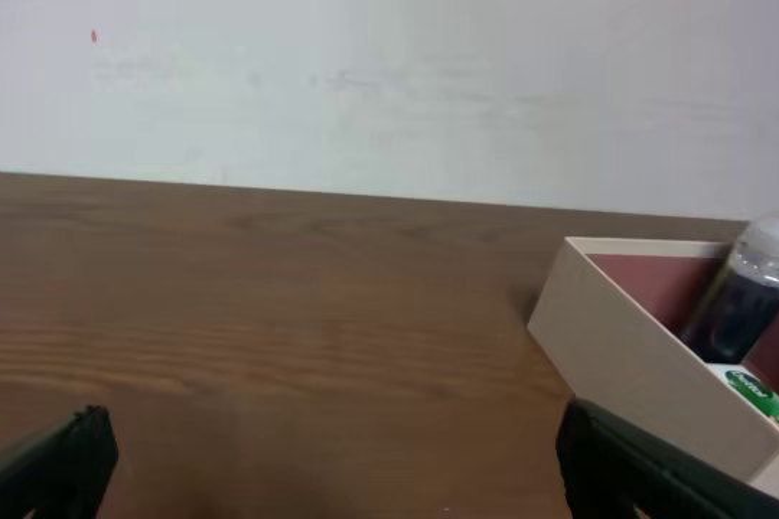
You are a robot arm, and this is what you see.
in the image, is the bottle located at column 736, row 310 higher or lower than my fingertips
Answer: higher
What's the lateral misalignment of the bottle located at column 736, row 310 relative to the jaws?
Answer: 31.2 cm right
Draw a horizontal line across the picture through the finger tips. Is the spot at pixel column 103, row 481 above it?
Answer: no
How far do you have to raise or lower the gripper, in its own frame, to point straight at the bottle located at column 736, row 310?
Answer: 11.7 cm down
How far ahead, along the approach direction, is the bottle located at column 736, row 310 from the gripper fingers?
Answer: 22.9 cm
